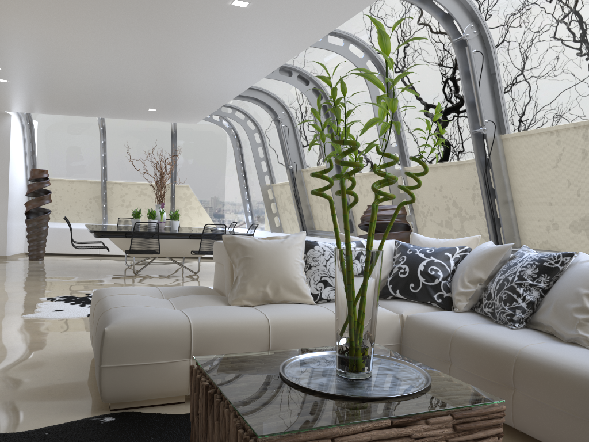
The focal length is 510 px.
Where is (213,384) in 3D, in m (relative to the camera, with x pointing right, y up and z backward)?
(-0.32, -0.64, -2.00)

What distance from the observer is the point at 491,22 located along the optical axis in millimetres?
4656

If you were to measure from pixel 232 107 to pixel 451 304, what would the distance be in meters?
7.68

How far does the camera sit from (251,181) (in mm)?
11899

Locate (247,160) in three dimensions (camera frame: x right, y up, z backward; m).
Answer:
(-1.10, 1.39, -11.83)

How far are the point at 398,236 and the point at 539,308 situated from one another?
2.51 meters

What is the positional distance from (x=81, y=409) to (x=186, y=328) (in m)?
0.68

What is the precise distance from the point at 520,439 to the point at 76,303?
472 centimetres

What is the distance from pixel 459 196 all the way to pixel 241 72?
10.3 feet

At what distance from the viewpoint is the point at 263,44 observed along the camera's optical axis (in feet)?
18.0

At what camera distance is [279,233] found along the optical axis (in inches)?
403

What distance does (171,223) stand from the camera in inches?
356

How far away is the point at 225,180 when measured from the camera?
12.2 meters

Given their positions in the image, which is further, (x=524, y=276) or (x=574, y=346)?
(x=524, y=276)

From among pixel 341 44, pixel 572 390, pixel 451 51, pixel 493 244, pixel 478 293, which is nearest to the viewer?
pixel 572 390

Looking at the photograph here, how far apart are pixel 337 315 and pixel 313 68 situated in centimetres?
578

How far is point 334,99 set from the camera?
2.00m

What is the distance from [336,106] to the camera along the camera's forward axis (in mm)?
2003

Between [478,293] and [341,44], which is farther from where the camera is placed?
[341,44]

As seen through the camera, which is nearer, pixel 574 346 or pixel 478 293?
pixel 574 346

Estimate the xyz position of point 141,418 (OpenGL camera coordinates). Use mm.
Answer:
(-775, -1002, -2588)

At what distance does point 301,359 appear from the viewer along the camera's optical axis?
2.30 m

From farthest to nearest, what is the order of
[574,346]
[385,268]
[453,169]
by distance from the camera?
[453,169] → [385,268] → [574,346]
